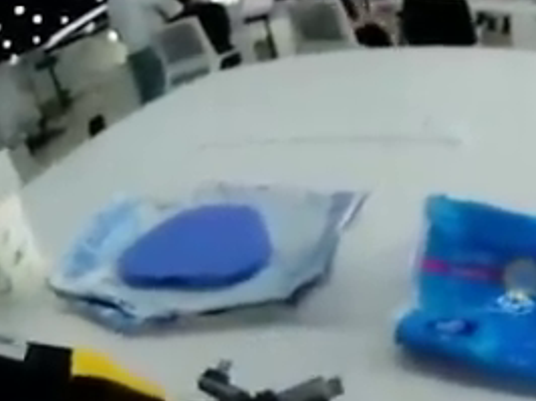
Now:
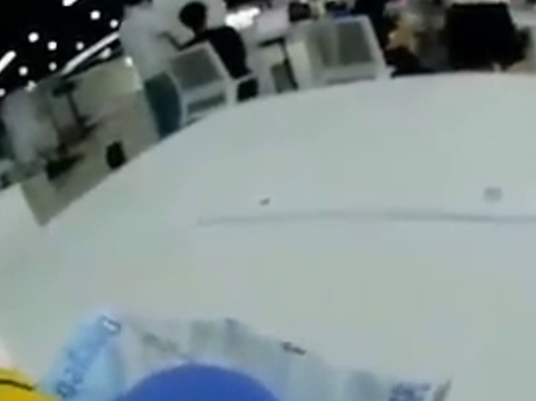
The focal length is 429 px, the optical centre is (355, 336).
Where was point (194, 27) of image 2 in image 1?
[183, 1]
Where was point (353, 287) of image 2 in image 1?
[313, 178]
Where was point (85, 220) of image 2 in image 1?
[88, 162]
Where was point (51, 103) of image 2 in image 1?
[33, 77]
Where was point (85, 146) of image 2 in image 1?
[66, 119]
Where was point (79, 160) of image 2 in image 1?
[59, 133]
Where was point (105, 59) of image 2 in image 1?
[89, 33]
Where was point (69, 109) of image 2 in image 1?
[51, 83]
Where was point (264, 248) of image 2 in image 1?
[248, 162]
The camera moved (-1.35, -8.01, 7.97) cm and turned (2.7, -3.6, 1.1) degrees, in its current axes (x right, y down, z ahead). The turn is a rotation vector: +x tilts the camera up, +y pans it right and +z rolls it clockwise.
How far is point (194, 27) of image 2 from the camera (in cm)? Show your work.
In image 1: (183, 1)
Lens distortion: too large to triangulate
Depth ≈ 214.6 cm
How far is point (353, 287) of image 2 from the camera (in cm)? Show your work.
In image 1: (313, 178)
Lens distortion: too large to triangulate
Depth ≈ 24.8 cm
